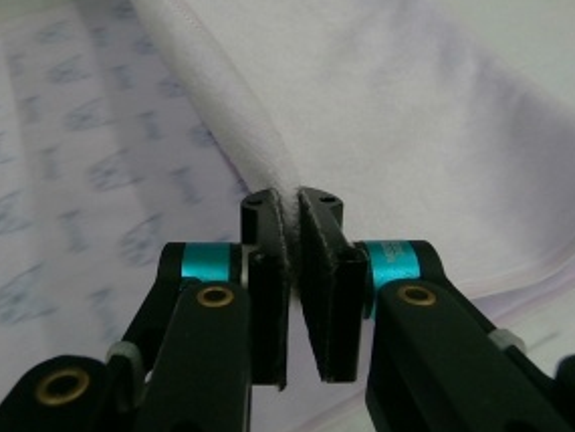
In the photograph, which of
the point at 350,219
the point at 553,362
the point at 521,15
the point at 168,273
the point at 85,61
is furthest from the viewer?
the point at 521,15

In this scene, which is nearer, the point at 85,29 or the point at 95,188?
the point at 95,188

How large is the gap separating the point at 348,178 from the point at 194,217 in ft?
0.258

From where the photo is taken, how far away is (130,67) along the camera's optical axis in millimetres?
279

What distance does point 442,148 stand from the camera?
0.785ft

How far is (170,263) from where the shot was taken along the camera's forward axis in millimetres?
83

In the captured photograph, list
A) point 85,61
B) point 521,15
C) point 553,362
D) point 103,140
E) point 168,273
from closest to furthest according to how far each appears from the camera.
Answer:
1. point 168,273
2. point 553,362
3. point 103,140
4. point 85,61
5. point 521,15

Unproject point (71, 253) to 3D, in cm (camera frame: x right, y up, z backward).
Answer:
(-10.1, -1.7, -19.5)

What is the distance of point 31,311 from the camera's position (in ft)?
0.583

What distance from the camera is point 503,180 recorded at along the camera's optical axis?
227 millimetres

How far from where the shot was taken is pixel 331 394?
166 millimetres

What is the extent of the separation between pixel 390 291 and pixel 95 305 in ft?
0.485

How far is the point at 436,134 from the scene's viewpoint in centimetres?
24.5

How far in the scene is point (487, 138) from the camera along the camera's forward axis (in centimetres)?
24.5

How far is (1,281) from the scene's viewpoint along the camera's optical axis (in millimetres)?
186

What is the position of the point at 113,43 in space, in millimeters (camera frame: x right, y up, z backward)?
(-123, 122, -297)

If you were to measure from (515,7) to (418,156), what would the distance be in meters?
0.177

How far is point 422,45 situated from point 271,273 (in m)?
0.262

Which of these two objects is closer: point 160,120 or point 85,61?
point 160,120

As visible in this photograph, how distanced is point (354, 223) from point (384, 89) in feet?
0.332

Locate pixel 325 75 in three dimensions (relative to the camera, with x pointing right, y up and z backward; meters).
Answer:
(0.023, 0.087, -0.275)

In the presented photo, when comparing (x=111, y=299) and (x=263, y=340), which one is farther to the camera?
(x=111, y=299)
